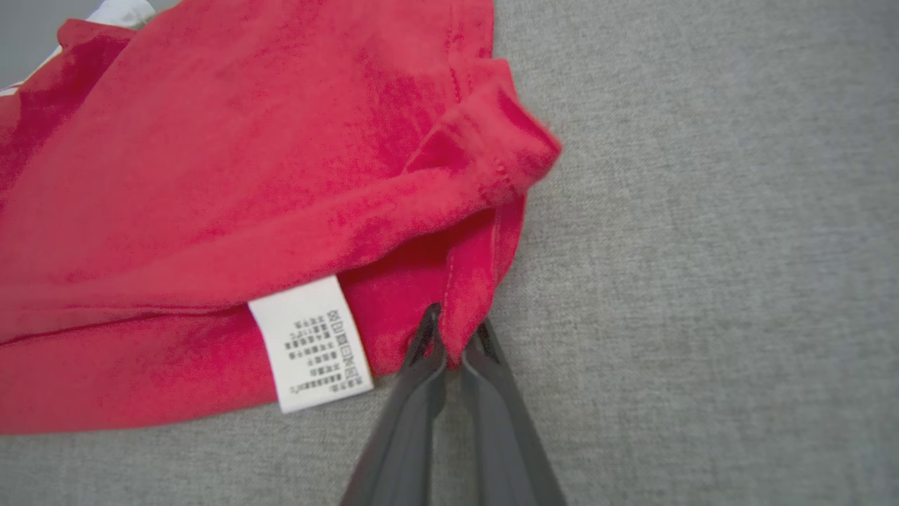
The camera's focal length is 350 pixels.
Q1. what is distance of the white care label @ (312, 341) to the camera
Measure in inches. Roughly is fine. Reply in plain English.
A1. Seen from the camera, the white care label @ (312, 341) lies at a depth of 3 inches.

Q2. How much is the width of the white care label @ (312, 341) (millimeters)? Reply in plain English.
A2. The span of the white care label @ (312, 341) from edge to edge is 24 millimeters.

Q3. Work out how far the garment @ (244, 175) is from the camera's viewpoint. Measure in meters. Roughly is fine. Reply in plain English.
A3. The range from the camera to the garment @ (244, 175) is 0.13 meters.

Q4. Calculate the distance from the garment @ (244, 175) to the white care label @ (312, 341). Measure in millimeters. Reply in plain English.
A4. The garment @ (244, 175) and the white care label @ (312, 341) sit about 79 millimeters from each other.

